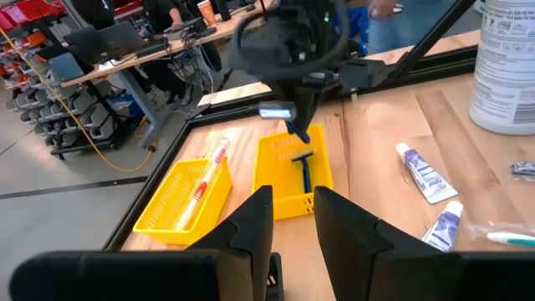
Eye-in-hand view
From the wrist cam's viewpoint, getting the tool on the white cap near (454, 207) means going down.
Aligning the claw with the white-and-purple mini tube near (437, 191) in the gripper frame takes 20.6 cm right and 10.9 cm down.
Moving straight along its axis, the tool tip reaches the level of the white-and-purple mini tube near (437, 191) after 21.4 cm.
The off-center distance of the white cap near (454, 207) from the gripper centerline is 20.3 cm right.
